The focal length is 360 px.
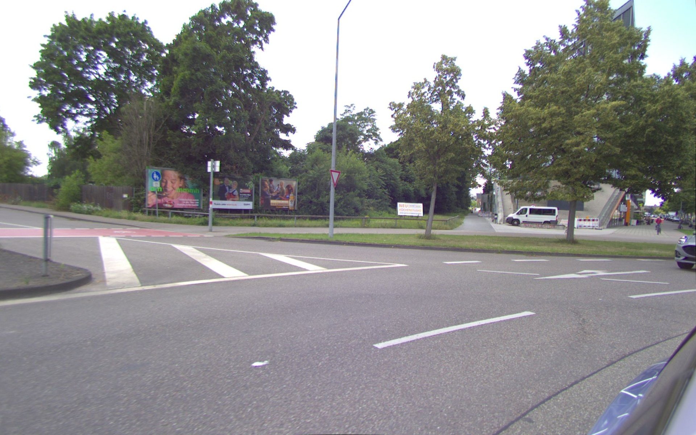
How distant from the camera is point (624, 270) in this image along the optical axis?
10.1 m

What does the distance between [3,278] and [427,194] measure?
6160 cm

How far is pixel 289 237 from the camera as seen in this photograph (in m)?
15.5

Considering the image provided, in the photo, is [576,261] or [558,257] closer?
[576,261]

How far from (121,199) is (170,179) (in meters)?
3.36

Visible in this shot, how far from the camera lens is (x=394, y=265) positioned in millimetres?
9449

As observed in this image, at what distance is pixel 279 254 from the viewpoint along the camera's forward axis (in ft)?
35.6

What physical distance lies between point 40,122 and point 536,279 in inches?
1718

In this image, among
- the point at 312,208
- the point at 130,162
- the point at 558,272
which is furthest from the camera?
the point at 312,208

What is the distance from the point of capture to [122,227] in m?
17.8

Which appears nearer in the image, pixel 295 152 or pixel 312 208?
pixel 312 208

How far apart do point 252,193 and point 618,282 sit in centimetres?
3109

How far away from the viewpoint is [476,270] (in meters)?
9.16

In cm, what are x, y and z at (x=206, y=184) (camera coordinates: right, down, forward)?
(-993, -200, 2612)

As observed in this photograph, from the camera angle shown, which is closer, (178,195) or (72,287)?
(72,287)

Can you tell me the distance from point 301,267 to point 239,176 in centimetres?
2150

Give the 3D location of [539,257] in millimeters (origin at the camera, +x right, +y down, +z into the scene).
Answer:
(6980, 1507, 12787)

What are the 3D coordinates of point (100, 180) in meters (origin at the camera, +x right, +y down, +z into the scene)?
(-18.61, -2.44, 27.54)

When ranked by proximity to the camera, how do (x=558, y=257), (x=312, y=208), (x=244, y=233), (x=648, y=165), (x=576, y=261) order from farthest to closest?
1. (x=312, y=208)
2. (x=648, y=165)
3. (x=244, y=233)
4. (x=558, y=257)
5. (x=576, y=261)

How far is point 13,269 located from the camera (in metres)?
6.36

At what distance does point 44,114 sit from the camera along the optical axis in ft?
113

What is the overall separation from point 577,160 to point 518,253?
922 centimetres

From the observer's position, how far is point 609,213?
140 ft
